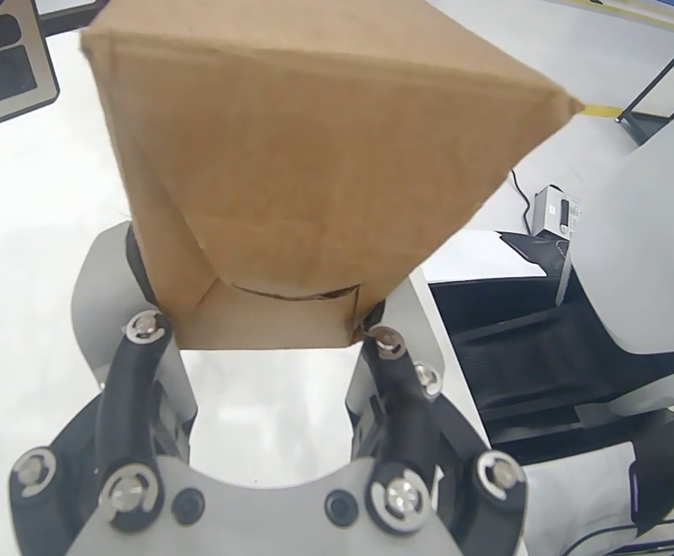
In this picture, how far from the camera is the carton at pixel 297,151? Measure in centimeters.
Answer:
5.8 centimeters.
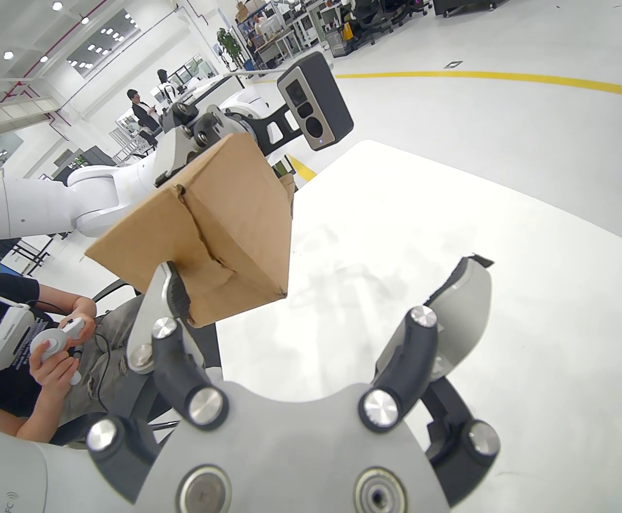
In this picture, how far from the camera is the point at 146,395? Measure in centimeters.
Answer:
7.0 centimeters.
